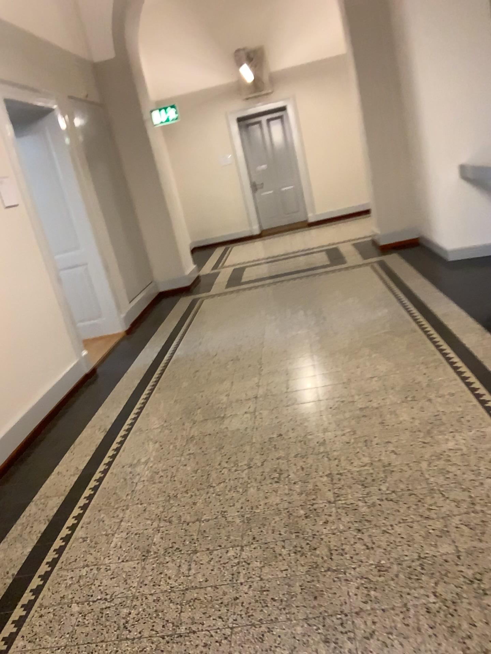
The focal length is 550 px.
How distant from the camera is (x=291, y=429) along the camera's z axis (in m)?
3.05

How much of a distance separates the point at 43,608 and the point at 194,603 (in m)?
0.63

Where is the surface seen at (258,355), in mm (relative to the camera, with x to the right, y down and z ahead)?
(93, 237, 4309)

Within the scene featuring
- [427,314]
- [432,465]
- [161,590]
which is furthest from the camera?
[427,314]

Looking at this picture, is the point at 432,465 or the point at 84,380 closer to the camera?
the point at 432,465

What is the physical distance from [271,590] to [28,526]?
1377 millimetres

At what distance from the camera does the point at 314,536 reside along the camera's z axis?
2160 millimetres

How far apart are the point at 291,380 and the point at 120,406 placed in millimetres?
1251

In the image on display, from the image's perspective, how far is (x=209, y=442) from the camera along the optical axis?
10.2 ft

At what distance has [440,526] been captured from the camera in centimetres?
206

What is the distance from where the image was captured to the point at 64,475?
3113mm

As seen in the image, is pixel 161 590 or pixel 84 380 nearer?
pixel 161 590

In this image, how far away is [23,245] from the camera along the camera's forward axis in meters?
4.12

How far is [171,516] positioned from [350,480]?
0.83m

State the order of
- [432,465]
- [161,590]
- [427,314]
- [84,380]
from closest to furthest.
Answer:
1. [161,590]
2. [432,465]
3. [427,314]
4. [84,380]

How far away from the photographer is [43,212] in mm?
4828

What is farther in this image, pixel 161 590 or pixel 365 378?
pixel 365 378

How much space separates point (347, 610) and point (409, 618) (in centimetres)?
20

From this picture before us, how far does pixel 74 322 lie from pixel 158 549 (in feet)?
10.0

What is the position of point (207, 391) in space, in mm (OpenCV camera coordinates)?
(-276, 463, 3842)

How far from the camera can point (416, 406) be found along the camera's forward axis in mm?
2961

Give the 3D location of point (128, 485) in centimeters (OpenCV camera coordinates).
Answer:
(-62, 84, 285)

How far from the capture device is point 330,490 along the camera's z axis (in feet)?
7.95
